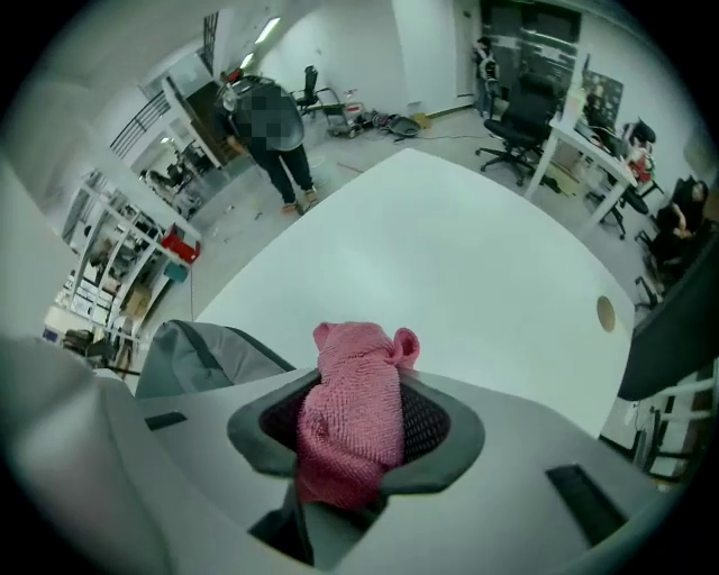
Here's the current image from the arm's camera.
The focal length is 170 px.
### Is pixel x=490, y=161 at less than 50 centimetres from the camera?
No.

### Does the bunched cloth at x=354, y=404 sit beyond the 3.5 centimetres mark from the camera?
Yes.

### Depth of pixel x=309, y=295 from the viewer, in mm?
235 millimetres.

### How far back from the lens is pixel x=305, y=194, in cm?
157.5 centimetres.

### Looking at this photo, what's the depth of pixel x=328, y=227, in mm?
283 millimetres.

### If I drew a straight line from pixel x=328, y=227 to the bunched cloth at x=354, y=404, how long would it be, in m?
0.269 metres.

